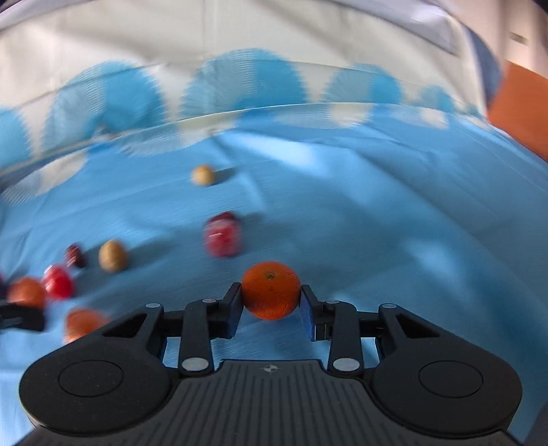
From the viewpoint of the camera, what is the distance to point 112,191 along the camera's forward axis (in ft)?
0.97

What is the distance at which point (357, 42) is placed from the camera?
1.536ft

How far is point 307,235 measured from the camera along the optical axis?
0.22 meters

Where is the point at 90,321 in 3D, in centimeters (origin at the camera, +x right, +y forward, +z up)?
(-11.3, 12.3, -5.7)

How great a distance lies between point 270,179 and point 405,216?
157 millimetres

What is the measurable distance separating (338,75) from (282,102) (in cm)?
15.5

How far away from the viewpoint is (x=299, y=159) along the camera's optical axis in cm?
32.3

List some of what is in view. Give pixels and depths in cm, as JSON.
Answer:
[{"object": "bare orange", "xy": [271, 294], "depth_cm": 12.3}]

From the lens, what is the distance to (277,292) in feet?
0.40

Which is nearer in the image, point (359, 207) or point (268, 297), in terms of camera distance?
point (268, 297)

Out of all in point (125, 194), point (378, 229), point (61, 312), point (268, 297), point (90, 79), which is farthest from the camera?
point (90, 79)

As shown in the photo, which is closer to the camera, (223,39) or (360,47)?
(223,39)

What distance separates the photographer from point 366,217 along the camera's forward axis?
24.1 centimetres

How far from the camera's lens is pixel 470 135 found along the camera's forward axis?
0.52 metres

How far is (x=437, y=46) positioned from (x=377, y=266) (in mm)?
826

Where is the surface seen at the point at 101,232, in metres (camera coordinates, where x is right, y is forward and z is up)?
(-0.183, 0.231, -0.002)

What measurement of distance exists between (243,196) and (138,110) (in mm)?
316

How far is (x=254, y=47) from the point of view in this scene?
1.366ft
